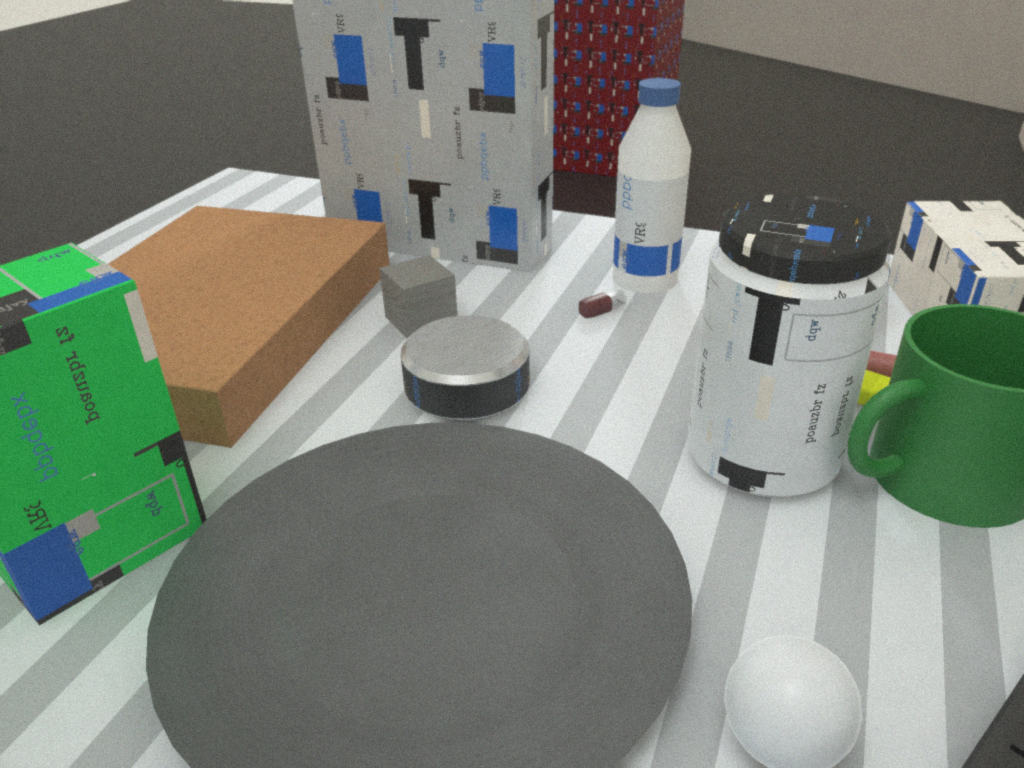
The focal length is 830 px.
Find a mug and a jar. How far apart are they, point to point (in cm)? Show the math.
Mug: at (951, 418), depth ≈ 42.2 cm
Jar: at (785, 341), depth ≈ 40.9 cm
Offset across the image ≈ 9.6 cm
Depth offset = 42.2 - 40.9 = 1.3 cm
Straight-line distance = √(offset across the image² + depth offset²) = √(9.6² + 1.3²) = 9.7 cm
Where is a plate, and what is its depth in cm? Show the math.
Location: (422, 610)
Edge pixels: (157, 595), (691, 595)
Apparent size = 691 - 157 = 534 px
True size ≈ 25.4 cm
Depth = focal length × true size / apparent size = 830 × 25.4 / 534 = 39.5 cm
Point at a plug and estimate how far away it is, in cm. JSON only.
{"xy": [601, 303], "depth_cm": 64.0}
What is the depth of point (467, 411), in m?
0.53
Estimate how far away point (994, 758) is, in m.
0.32
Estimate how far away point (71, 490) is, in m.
0.39
